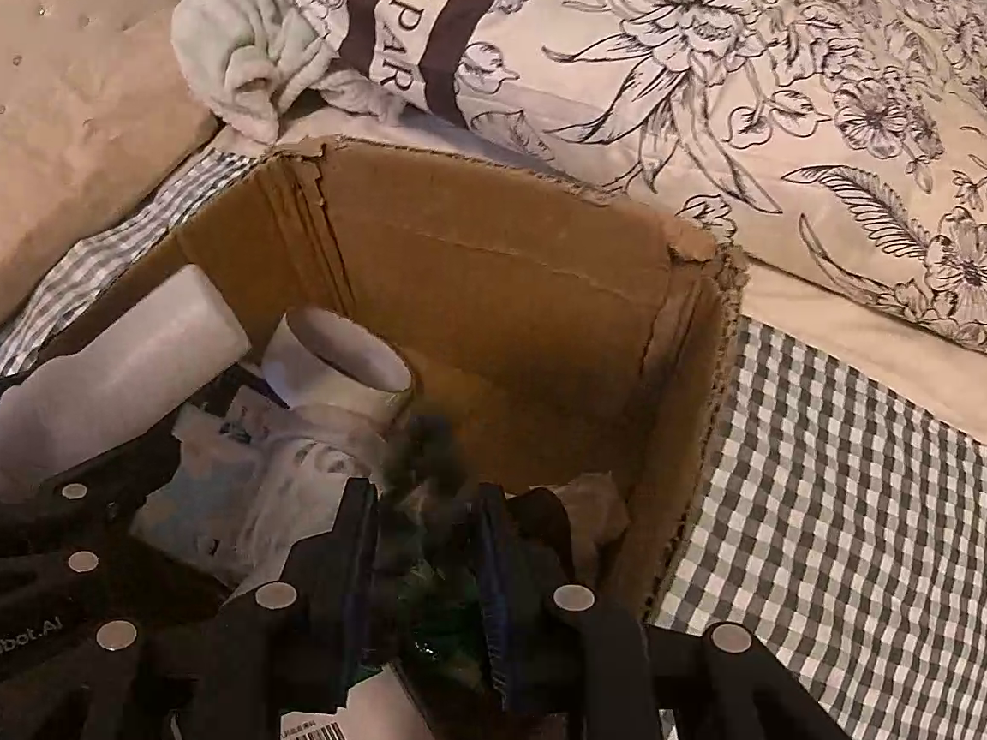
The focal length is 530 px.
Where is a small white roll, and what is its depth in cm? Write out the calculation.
Position in the image: (321, 359)
Edge pixels: (270, 341), (406, 402)
Size in pixels = √((406 − 270)² + (402 − 341)²) = 149 px
Real size ≈ 7.7 cm
Depth = focal length × real size ÷ size in pixels = 530 × 7.7 ÷ 149 = 27.4 cm
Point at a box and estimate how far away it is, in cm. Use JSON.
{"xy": [569, 324], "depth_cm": 24.6}
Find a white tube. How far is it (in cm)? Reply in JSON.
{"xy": [79, 405], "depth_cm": 12.9}
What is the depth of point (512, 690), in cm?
6.4
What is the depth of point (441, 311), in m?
0.294
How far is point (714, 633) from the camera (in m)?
0.064
